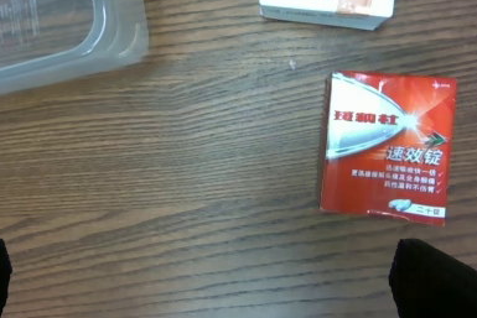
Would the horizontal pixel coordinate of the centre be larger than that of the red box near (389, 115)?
no
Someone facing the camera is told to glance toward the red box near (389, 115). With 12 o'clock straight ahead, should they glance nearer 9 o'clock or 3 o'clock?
9 o'clock
